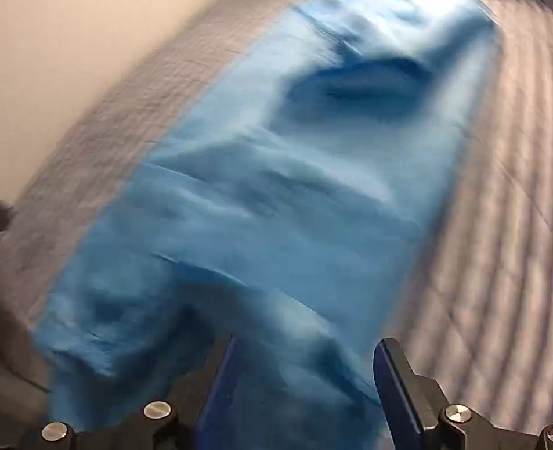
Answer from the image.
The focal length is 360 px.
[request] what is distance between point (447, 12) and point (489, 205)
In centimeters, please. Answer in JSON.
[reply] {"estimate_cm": 33.0}
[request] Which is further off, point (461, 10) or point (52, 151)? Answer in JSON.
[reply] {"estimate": "point (52, 151)"}
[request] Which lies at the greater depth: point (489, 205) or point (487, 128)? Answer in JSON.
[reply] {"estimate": "point (487, 128)"}
